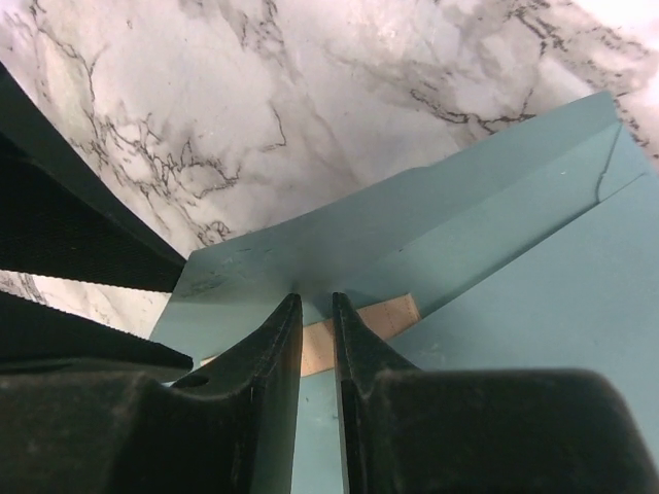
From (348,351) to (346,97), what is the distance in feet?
0.306

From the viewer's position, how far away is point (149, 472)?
0.036 meters

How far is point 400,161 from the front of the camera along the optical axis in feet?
0.456

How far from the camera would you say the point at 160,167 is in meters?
0.182

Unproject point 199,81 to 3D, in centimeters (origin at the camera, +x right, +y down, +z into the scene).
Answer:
(-5.5, -7.0, 16.6)

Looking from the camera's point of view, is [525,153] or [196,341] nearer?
[525,153]

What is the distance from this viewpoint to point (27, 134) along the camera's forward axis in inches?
3.16

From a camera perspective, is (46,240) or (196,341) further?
(196,341)

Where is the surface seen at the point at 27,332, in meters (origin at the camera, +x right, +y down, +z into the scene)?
(-0.055, 0.015, 0.071)

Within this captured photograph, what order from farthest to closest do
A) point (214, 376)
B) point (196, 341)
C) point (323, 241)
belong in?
point (196, 341) > point (323, 241) > point (214, 376)

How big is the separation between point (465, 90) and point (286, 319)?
0.296 feet

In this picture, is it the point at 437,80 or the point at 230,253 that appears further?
the point at 230,253

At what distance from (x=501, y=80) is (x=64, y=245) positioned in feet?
0.434

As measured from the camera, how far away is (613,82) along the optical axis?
11.2 cm

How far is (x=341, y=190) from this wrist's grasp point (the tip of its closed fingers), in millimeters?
42

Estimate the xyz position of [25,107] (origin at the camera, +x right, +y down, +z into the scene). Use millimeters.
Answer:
(-63, -29, 82)

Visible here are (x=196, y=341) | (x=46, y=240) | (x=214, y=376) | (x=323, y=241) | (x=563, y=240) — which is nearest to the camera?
(x=214, y=376)

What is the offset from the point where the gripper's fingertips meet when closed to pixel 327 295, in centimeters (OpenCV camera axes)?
(0.4, -0.2, 0.6)

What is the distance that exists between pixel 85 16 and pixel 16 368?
17.7cm

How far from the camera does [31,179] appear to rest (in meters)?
0.082

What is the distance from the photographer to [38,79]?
8.03 inches

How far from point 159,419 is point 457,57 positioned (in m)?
0.130

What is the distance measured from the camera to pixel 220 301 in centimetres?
17.2

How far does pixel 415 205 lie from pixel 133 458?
0.119 m

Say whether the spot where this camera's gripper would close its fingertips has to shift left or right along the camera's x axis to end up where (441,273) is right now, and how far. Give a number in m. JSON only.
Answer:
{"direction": "right", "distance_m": 0.043}

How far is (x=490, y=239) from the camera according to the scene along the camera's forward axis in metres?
0.131

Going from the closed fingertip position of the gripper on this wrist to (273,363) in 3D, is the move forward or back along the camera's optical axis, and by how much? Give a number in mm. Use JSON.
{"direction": "back", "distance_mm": 66}
